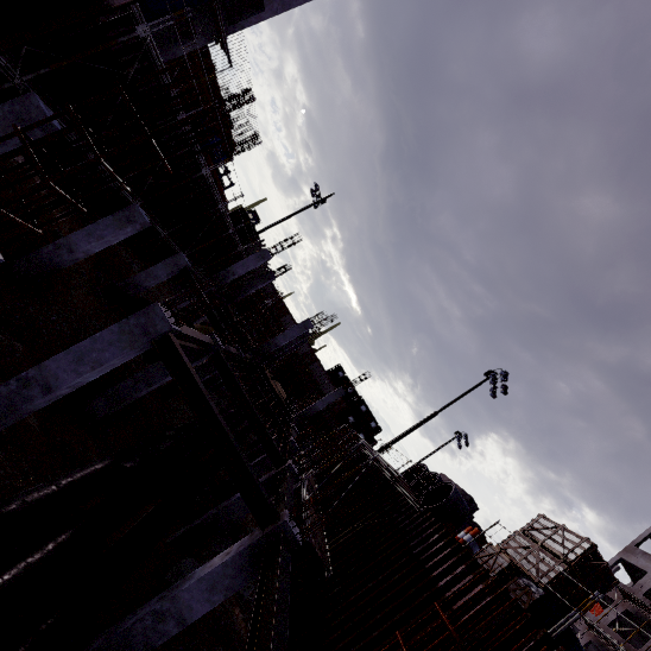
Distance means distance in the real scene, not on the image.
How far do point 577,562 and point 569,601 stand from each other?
98 centimetres

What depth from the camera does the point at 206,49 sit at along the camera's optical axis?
21566mm

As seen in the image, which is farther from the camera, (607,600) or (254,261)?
(607,600)

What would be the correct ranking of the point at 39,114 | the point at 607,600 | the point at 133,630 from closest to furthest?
the point at 133,630, the point at 39,114, the point at 607,600

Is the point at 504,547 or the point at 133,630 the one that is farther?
the point at 504,547

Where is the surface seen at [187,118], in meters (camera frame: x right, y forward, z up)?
(-1.08, 3.13, 1.63)

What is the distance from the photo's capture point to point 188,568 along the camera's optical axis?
32.8ft

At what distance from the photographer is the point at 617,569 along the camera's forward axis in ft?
195

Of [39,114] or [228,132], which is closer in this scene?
[39,114]

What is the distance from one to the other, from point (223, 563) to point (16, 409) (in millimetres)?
4821

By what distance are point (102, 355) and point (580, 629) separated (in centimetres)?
4254

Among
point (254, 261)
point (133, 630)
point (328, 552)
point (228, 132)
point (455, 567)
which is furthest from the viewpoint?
point (228, 132)

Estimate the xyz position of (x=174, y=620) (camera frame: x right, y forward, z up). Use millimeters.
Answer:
(-2762, 7029, -5456)

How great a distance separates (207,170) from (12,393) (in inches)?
615

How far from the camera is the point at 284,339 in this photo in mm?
22854

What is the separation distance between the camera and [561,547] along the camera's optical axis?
385 inches

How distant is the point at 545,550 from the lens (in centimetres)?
1023

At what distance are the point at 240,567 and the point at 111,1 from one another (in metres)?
8.88

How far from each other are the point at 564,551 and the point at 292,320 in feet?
156

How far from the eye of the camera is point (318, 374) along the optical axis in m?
54.6

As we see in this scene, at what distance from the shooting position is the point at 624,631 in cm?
3322

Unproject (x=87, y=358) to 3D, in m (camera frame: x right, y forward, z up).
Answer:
(-4.54, 7.57, -0.65)

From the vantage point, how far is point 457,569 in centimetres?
992
